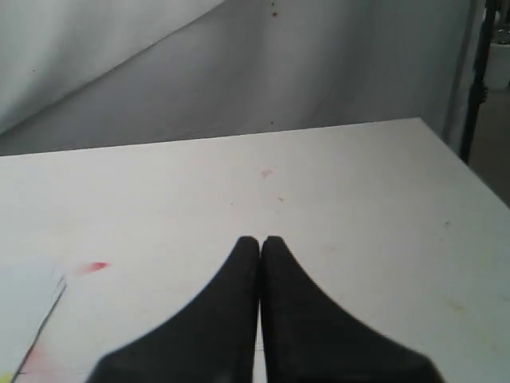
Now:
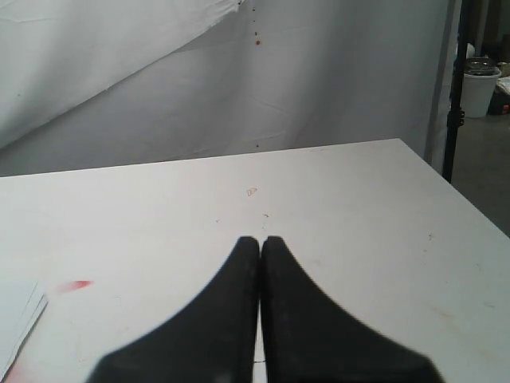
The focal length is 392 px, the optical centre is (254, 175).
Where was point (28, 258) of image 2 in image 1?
[46, 239]
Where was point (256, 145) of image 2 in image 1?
[271, 122]
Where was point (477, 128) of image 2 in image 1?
[500, 101]
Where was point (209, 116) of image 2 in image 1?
[223, 92]
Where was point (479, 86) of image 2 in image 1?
[503, 56]
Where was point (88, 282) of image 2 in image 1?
[105, 264]
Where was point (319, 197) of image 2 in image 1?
[334, 181]
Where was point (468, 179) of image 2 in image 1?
[487, 155]
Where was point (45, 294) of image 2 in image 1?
[63, 277]
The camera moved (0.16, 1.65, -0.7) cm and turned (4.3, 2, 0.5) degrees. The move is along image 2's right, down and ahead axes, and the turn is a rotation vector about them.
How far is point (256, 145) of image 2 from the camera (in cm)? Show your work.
In image 1: (271, 122)
Lens distortion: small
Without the rotation = (271, 122) rotated by (-4.3, -2, -0.5) degrees = (257, 152)
Parallax in y = 152 - 145 = 7 px, too small to triangulate
Depth ≈ 96.9 cm
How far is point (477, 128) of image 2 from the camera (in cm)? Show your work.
In image 1: (500, 101)
Lens distortion: small
Without the rotation = (500, 101) rotated by (-4.3, -2, -0.5) degrees = (478, 130)
Parallax in y = 130 - 128 = 2 px, too small to triangulate
Depth ≈ 243.6 cm
